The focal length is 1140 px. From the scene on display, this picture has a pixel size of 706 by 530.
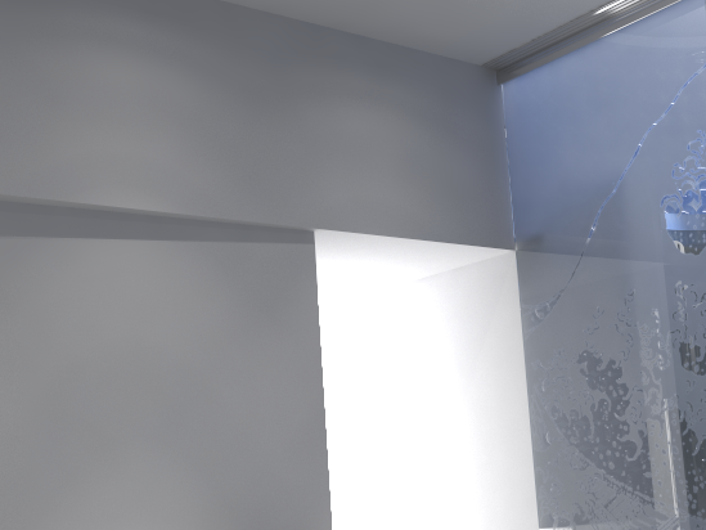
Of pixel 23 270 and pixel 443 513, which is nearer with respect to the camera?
pixel 23 270

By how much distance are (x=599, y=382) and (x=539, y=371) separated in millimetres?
314

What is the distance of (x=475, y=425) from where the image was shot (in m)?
4.67

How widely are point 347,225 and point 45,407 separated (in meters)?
1.26

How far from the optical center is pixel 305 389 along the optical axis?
3.84 m

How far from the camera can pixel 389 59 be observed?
4.32m

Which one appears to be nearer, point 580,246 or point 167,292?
point 167,292

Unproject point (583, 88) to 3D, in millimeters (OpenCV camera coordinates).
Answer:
(860, -658, 4271)

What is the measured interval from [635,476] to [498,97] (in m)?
1.64

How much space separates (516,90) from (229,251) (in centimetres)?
147

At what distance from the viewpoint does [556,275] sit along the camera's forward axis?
4318 millimetres

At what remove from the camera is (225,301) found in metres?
3.73

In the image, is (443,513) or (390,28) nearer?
(390,28)

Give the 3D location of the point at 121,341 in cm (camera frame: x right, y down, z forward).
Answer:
(-70, 23, 349)

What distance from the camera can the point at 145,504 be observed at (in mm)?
3431

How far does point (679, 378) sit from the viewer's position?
3.81 m

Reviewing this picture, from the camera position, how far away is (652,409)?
3891mm

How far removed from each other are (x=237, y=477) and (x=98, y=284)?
2.45ft

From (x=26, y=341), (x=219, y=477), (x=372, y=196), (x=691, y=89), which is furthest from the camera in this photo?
(x=372, y=196)

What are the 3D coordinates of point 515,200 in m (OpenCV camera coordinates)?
(0.64, -0.26, 4.53)

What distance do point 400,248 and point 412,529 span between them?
1361mm

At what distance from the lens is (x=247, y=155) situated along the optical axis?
3.85m

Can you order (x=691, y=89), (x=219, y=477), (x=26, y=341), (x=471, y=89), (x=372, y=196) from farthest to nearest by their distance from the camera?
(x=471, y=89), (x=372, y=196), (x=691, y=89), (x=219, y=477), (x=26, y=341)
